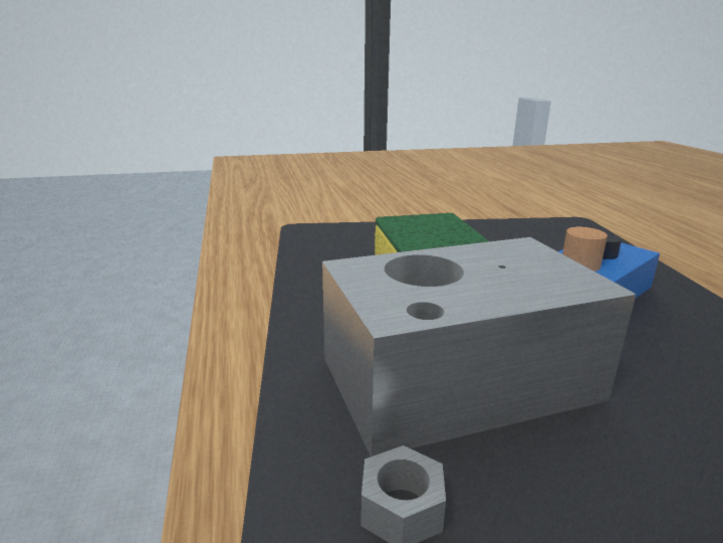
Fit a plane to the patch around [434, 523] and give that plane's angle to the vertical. around 0°
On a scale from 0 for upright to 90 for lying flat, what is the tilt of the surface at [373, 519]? around 0°
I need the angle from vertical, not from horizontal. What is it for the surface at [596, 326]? around 0°
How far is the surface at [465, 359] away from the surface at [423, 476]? around 5.3 cm
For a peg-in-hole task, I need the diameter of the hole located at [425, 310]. around 1.7 cm
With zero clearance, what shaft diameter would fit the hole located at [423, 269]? around 4.3 cm
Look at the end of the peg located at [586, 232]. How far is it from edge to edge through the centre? around 2.7 cm
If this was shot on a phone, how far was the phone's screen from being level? around 66°
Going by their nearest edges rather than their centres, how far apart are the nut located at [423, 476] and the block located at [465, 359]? around 1.4 cm
